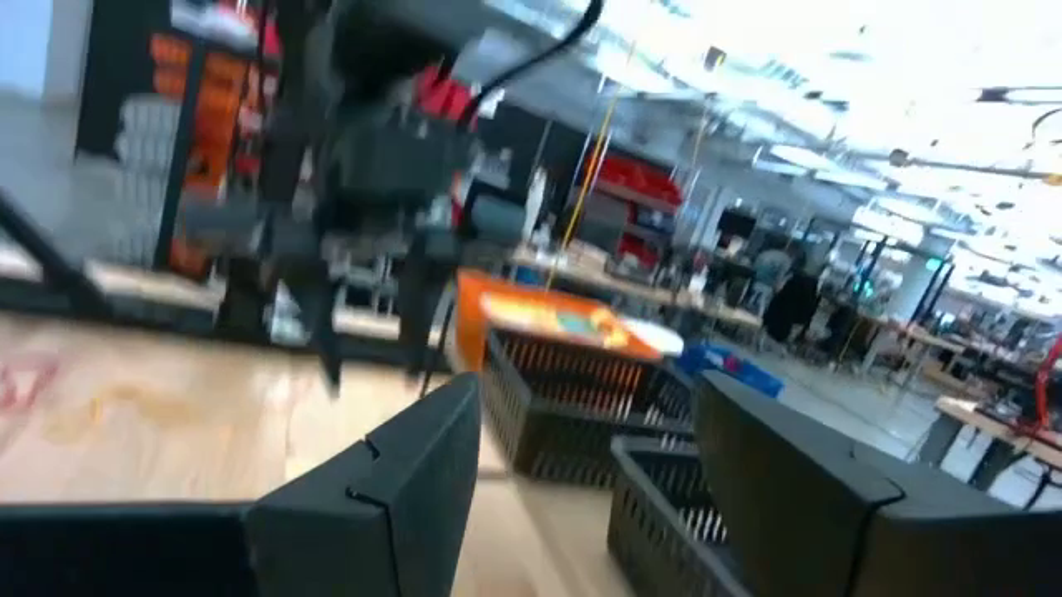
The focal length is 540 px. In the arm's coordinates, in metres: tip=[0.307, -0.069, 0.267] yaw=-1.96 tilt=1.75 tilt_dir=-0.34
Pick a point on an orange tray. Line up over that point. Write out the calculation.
Orange tray: pixel (477, 284)
Spot straight below the gripper: below the image
Offset right in the image ~ -0.049 m
Offset up in the image ~ 0.362 m
Image right, in the arm's axes = (cos(yaw), sin(yaw)) = (cos(-1.96), sin(-1.96)) = (-0.379, -0.925)
Image up, in the arm's axes = (-sin(yaw), cos(yaw)) = (0.925, -0.379)
Move = offset right * image right + offset up * image up = -0.049 * (-0.379, -0.925) + 0.362 * (0.925, -0.379) = (0.353, -0.092) m
New position = tip + move = (0.307, -0.069) + (0.353, -0.092) = (0.660, -0.161) m
Distance to move = sqrt(0.353**2 + (-0.092)**2) = 0.365 m
Lined up before the move (within 0.02 m)? 0.365 >= 0.02, so no
